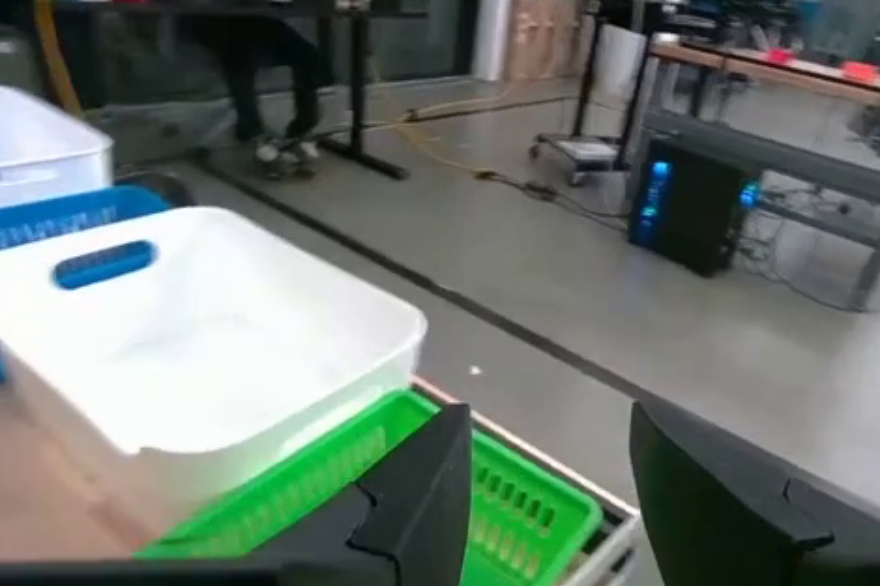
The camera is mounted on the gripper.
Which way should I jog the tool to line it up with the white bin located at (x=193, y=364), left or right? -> left
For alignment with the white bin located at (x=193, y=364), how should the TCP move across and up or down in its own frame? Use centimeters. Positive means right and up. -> [-20.1, -10.0]
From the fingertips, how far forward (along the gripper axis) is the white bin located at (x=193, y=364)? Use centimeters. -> 24.2
